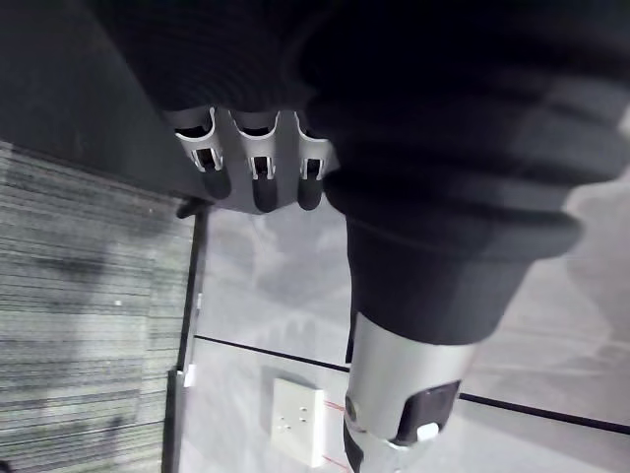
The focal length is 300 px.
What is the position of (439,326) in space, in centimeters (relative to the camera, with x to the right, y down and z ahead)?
(2.9, 2.0, 7.5)

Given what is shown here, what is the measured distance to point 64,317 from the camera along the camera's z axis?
494mm

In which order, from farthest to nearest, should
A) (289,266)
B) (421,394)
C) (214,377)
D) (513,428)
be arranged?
(214,377)
(289,266)
(513,428)
(421,394)

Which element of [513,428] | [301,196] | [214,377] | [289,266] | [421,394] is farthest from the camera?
[214,377]

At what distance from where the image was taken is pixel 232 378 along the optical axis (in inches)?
19.58

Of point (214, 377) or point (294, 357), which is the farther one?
point (214, 377)

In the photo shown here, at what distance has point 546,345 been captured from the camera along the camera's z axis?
20.3 centimetres

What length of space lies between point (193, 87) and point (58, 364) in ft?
2.021

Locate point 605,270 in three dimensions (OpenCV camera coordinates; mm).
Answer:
(181, 15, 190)

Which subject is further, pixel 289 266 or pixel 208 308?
pixel 208 308

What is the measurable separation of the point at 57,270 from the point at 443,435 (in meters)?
0.608

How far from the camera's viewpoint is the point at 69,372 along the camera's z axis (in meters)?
0.491

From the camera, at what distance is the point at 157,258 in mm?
606

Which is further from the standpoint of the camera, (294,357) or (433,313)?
(294,357)

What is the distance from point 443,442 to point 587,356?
0.415 ft

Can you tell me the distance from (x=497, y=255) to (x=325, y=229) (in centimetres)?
33.6

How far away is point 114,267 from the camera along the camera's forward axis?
0.552m

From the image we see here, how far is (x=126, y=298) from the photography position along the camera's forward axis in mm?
559

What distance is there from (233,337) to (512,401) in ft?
1.404

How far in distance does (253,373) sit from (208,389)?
0.513 feet

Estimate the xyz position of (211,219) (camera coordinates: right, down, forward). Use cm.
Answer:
(-25.8, -6.2, 68.3)

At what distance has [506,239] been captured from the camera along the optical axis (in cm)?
5.8

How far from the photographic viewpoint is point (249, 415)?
447 mm
